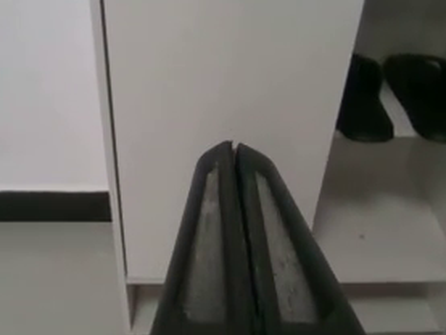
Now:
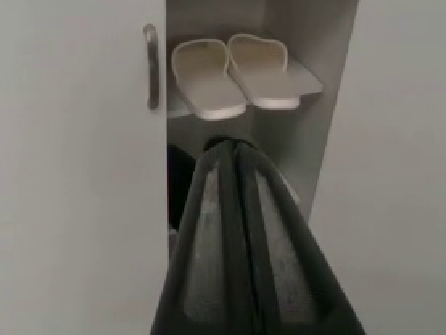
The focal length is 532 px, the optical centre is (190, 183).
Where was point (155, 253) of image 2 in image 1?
[319, 135]
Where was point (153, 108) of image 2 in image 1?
out of view
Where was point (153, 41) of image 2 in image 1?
out of view
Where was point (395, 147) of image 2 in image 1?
out of view
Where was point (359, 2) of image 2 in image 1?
out of view
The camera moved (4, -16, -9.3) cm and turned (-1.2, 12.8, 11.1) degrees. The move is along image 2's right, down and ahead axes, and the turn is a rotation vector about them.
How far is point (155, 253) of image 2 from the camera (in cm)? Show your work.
Same point in image 1: (319, 135)
Lens distortion: small
Without the rotation = (319, 135) rotated by (1.2, -12.8, -11.1) degrees = (186, 113)
Shift in y = 113 − 253 = -140 px
Pixels from centre = 113 − 183 = -70 px
Depth = (focal length × move down − pixels from centre × move ahead) ÷ shift = (532 × (-16) − (-70) × (-9.3)) ÷ (-140) = (-8512 − 651) ÷ (-140) = -9163 ÷ (-140) = 65.5 cm
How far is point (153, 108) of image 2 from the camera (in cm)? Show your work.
Same point in image 1: out of view, so can't triangulate
Depth by eye ≈ 51.8 cm
